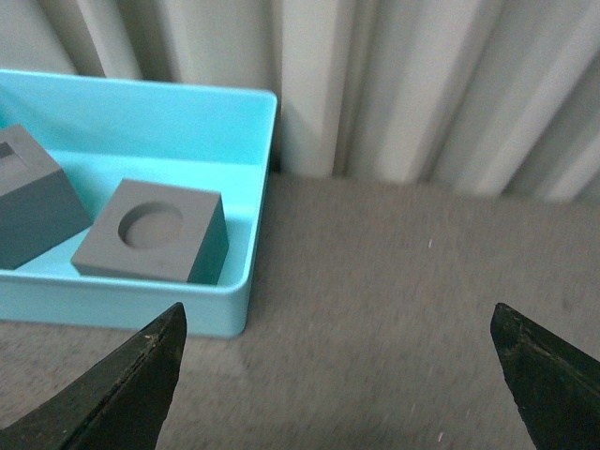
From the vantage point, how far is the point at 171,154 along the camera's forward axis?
45.5cm

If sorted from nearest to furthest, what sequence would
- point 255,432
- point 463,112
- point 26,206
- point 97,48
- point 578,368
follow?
point 578,368, point 255,432, point 26,206, point 97,48, point 463,112

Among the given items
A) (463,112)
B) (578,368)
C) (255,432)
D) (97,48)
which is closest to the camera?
(578,368)

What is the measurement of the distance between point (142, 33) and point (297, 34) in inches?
6.69

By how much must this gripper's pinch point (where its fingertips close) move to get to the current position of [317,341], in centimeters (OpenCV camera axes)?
(0.7, 7.7, 22.9)

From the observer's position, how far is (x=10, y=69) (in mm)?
388

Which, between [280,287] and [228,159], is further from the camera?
[228,159]

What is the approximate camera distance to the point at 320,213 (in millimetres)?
426

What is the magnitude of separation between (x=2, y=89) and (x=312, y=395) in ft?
1.470

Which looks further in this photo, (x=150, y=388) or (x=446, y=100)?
(x=446, y=100)

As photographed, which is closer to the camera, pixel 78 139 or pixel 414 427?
pixel 414 427

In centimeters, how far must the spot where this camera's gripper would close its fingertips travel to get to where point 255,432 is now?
22.8

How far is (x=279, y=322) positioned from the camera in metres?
0.339

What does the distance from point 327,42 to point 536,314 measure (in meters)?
0.327

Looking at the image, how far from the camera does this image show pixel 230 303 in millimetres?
261

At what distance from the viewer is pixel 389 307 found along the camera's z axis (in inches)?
13.97

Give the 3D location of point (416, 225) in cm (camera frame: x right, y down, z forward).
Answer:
(13.2, -0.5, 42.3)

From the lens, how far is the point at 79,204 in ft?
1.192

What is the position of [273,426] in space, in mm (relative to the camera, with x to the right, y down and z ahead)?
(-21, 151, 286)

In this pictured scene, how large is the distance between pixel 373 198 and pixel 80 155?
0.364 m

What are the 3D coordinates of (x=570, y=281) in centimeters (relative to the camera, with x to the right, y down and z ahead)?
(28.3, 5.5, 38.8)

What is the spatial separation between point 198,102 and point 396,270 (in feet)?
0.904

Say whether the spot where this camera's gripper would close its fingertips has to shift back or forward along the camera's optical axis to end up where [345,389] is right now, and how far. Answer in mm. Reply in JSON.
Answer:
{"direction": "forward", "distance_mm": 205}

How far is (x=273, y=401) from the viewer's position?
11.68 inches

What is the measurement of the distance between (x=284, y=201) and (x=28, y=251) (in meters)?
0.260

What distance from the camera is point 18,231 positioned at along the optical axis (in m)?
0.333

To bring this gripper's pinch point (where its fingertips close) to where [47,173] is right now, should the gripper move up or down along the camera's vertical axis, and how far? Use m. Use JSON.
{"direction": "up", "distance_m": 0.071}
